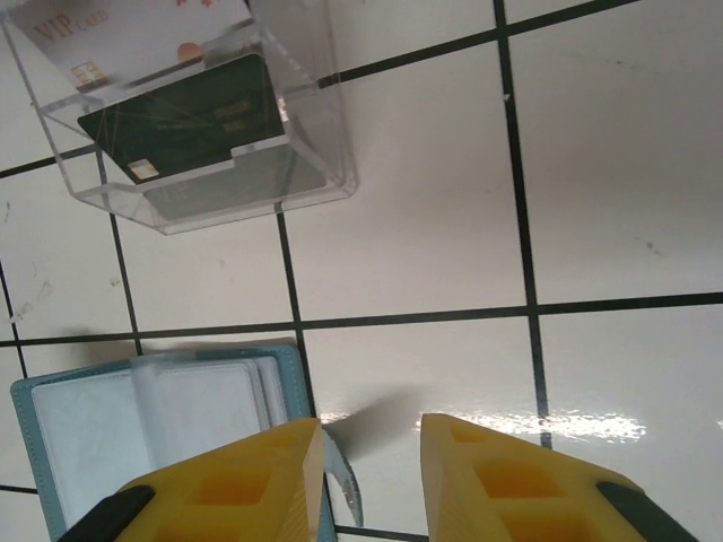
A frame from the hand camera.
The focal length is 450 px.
[request] I'm aiming for the pale credit card seen at [102, 42]: left or right from here?
[reply] left
[request] What up/down adjustment of the end effector, in its own frame, centers it on the pale credit card seen at [102, 42], in cm?
[reply] 7.7 cm up
[request] How far ahead of the fingertips is the pale credit card seen at [102, 42], measured along the gripper's pointing direction, in cm?
[reply] 10.9 cm
